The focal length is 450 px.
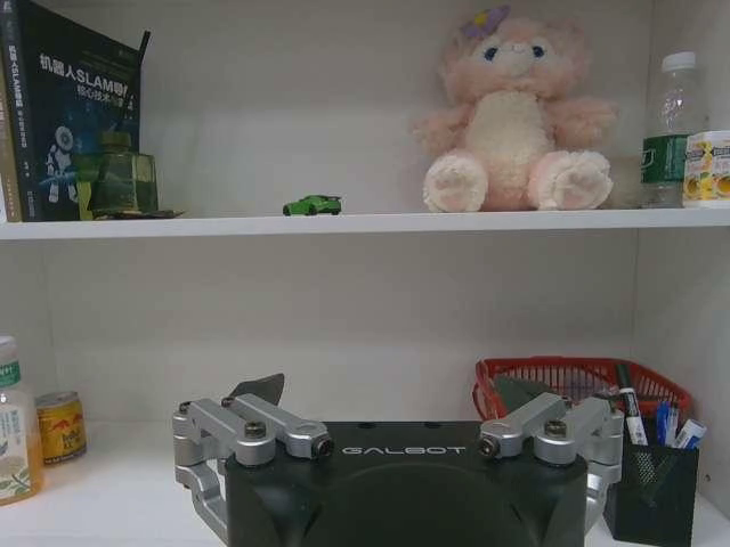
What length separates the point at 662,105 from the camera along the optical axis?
52.7 centimetres

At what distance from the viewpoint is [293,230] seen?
1.543ft

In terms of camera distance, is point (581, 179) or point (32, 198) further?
point (32, 198)

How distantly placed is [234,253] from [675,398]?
655mm

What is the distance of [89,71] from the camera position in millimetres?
602

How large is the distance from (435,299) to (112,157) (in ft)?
1.626

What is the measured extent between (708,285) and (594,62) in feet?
1.150

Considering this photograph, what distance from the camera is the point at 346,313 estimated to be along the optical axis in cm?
72.1

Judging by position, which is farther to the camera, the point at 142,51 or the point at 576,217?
the point at 142,51

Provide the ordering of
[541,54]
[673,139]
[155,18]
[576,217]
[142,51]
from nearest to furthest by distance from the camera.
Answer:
1. [576,217]
2. [673,139]
3. [541,54]
4. [142,51]
5. [155,18]

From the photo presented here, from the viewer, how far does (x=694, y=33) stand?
545 mm

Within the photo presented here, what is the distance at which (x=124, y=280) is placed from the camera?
2.425ft

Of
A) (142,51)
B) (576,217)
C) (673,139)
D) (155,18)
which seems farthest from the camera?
(155,18)

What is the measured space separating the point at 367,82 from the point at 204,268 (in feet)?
1.269

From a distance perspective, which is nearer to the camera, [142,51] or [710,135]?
[710,135]

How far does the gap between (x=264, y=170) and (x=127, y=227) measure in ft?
0.869

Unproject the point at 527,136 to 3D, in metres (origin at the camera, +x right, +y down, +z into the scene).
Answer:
(0.193, -0.172, 0.535)

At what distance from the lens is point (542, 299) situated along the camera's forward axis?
2.287ft

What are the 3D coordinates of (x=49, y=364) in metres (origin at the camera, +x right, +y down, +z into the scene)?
(-0.535, 0.143, 0.753)

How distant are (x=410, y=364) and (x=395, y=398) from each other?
6.3 centimetres

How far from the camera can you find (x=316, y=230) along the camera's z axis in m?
0.468

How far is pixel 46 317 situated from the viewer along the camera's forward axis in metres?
0.745

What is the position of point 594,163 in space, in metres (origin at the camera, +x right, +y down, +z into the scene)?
(0.231, -0.117, 0.450)
